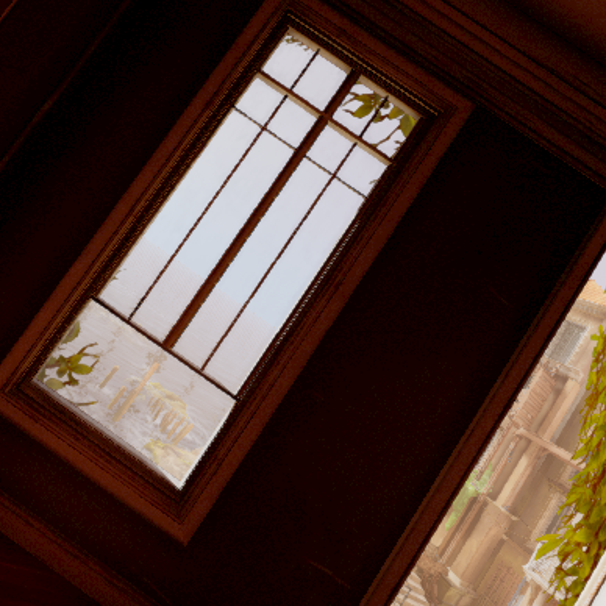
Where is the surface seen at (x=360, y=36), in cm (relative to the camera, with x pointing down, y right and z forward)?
(-151, 32, 271)

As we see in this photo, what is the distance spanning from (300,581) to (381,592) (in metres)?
0.41

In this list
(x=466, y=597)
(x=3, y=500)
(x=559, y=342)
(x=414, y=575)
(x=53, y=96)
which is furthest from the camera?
(x=559, y=342)

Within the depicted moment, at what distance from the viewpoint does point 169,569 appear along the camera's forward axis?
2.72 m

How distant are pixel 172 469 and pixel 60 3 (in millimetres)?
36138

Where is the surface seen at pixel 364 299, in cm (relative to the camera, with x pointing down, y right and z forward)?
(-4, 31, 284)

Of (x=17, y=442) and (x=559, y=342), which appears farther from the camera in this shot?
(x=559, y=342)

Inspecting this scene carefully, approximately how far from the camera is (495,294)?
298 cm

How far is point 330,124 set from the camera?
2.87m

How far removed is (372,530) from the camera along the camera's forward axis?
9.54ft

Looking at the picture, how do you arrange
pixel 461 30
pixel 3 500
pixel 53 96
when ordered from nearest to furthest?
pixel 53 96
pixel 3 500
pixel 461 30

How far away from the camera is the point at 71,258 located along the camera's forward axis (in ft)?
8.29

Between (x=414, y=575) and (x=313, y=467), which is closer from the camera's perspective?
(x=313, y=467)

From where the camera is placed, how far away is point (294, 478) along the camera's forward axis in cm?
282

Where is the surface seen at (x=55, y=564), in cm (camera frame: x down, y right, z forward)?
(130, -126, 256)

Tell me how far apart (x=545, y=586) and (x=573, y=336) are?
47.1 feet

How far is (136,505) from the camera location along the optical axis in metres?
2.62

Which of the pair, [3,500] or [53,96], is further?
[3,500]

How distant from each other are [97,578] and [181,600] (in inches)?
17.6

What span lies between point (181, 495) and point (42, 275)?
4.56ft

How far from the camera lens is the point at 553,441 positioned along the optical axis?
31.1 m

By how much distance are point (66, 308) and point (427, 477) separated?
2.11 meters

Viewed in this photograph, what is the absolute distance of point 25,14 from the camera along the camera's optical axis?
86.3 inches
